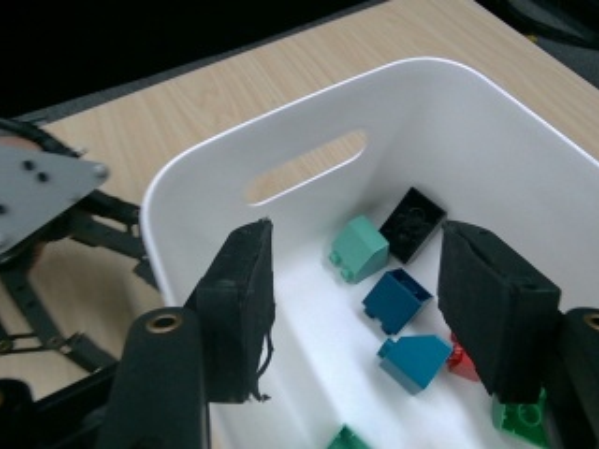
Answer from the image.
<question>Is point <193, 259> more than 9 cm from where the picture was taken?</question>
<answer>Yes</answer>
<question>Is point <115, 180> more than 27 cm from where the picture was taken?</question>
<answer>Yes</answer>
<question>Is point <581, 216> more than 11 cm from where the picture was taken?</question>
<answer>Yes</answer>
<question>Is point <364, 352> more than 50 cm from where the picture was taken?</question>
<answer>No</answer>
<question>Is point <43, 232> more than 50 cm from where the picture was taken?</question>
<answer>No</answer>
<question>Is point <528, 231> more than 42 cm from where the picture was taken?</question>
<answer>No</answer>
